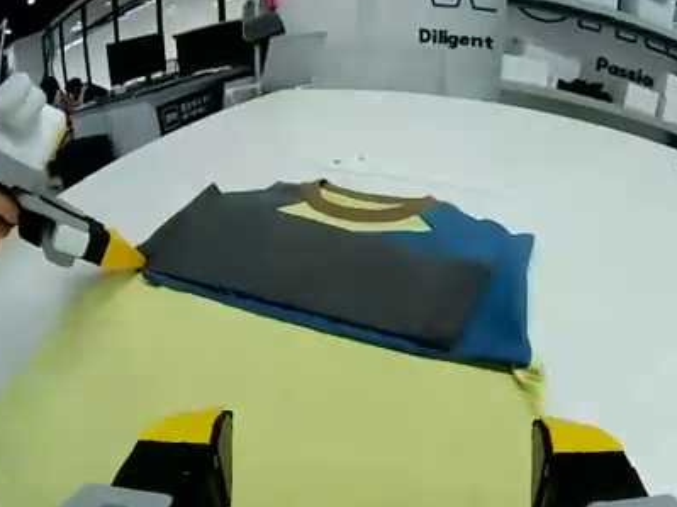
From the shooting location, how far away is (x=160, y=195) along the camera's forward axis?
0.43 m

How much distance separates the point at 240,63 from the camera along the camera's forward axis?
2471 millimetres

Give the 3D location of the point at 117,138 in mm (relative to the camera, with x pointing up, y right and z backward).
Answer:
(763, -1494, -1984)

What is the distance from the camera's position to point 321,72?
3.577ft

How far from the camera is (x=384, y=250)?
284 mm

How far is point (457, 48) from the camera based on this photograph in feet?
6.91

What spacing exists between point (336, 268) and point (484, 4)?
2529 millimetres

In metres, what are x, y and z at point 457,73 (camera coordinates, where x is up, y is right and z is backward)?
(1.279, 0.812, -2.202)

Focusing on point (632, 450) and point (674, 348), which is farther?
point (674, 348)

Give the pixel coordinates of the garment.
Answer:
(338,265)

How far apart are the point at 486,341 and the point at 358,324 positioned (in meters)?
0.08

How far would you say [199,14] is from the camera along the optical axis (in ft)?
9.93

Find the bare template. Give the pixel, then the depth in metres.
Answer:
(287,428), 0.167 metres

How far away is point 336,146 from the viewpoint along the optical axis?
1.720 ft

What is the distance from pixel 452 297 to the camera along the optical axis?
0.23 m

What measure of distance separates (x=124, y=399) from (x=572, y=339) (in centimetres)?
29.0

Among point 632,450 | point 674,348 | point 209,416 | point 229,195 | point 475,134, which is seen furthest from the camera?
point 475,134

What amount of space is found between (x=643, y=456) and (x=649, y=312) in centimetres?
13.4

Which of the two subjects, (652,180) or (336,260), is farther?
(652,180)
